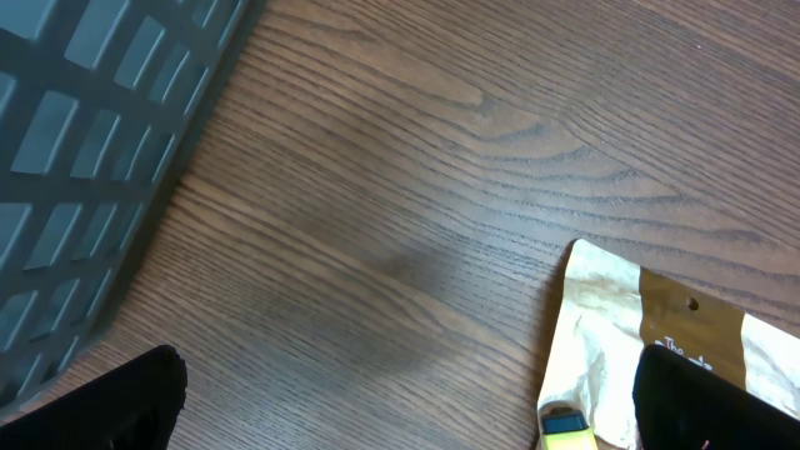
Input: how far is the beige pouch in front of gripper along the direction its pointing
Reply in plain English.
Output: The gripper's remaining advance to be level with the beige pouch is 11.2 cm.
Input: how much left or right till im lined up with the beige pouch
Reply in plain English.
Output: Lining my fingers up with the beige pouch takes a sideways move of 12.8 cm right.
